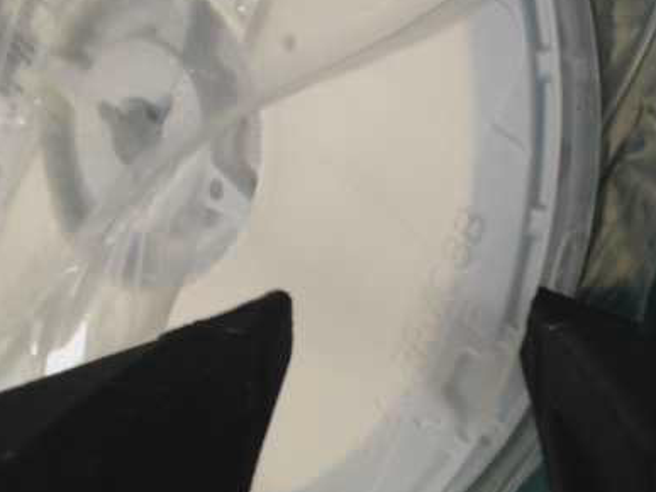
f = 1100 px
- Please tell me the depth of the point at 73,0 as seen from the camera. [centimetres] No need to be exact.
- 21cm
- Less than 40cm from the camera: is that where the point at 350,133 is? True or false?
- true
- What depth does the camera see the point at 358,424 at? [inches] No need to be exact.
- 7in
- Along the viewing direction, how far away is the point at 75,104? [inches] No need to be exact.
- 8in
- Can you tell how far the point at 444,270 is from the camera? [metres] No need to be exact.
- 0.17m
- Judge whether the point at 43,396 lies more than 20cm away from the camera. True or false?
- false
